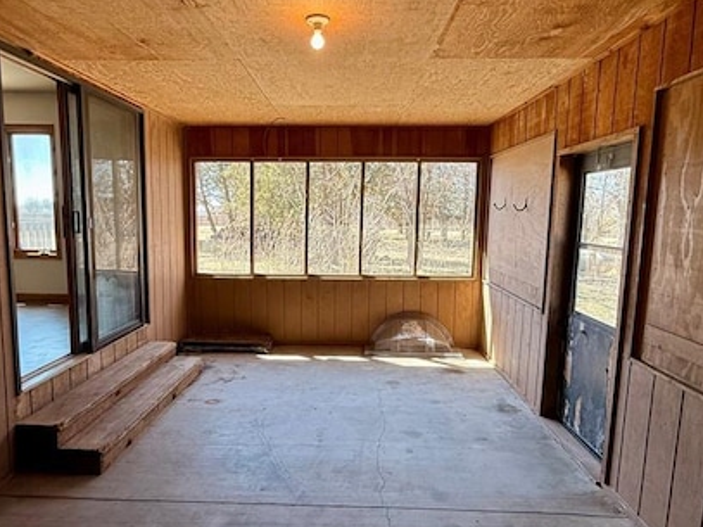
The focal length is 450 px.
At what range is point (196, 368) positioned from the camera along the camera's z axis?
4.04m

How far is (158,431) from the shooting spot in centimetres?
301

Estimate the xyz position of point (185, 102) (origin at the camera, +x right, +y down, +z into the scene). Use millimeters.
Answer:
(-1435, -1379, 3902)

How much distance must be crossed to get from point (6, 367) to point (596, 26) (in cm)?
350

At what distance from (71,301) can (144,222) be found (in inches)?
45.1

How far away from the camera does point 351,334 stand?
17.1 feet

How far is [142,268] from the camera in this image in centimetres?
404

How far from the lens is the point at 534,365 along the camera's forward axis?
3.56 m

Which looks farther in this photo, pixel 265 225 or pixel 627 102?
pixel 265 225

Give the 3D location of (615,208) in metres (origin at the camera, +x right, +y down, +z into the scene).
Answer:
(1.57, -0.33, 2.74)

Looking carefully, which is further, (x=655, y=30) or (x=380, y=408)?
(x=380, y=408)

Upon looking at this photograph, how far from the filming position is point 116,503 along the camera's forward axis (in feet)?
7.33

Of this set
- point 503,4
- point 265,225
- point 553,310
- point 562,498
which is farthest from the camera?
point 265,225

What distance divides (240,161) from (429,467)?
3.74 m

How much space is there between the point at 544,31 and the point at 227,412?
123 inches

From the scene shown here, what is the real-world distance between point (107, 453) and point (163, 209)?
8.46 feet

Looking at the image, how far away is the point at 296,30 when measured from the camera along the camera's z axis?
2.31 meters

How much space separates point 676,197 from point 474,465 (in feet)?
5.77

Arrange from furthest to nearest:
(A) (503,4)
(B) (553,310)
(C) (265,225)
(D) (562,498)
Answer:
(C) (265,225)
(B) (553,310)
(D) (562,498)
(A) (503,4)

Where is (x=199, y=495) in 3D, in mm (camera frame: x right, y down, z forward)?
(-792, 1203, 2322)

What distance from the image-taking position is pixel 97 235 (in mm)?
3297

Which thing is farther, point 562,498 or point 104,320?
point 104,320

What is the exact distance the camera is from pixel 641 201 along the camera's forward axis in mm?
2254
